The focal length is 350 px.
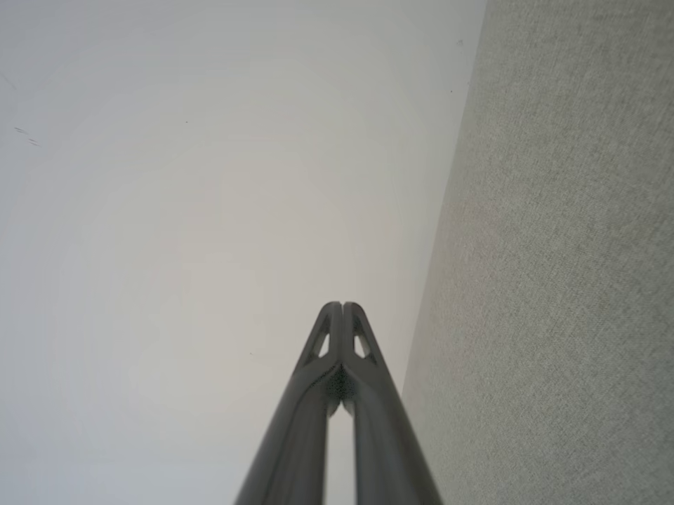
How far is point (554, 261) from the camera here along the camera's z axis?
0.181 metres

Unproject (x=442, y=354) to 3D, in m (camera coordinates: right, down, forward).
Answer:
(0.106, 0.102, 0.339)

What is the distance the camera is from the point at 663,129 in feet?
0.413

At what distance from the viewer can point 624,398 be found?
0.448 feet

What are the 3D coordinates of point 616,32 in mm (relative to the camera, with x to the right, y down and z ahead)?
(120, -95, 148)

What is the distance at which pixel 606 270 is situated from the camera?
14.8 centimetres

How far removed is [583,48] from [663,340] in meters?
0.139

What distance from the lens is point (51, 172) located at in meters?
0.511

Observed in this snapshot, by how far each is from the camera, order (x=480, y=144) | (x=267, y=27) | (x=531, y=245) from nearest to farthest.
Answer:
(x=531, y=245) → (x=480, y=144) → (x=267, y=27)

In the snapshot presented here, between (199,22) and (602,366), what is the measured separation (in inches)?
22.14

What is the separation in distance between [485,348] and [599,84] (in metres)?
0.175

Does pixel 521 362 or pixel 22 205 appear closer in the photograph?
pixel 521 362

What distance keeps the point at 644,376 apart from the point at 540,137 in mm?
134

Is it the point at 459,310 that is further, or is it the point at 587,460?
the point at 459,310

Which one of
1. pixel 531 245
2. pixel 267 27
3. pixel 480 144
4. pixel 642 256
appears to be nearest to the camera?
pixel 642 256

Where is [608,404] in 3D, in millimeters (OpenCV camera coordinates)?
(120, 67, 144)

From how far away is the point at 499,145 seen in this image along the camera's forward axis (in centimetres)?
24.6

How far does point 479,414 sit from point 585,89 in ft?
0.734

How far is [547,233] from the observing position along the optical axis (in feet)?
0.615

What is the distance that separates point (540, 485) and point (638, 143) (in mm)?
184

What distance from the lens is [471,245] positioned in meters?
0.284

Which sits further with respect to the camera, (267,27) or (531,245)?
(267,27)

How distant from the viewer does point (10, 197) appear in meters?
0.516
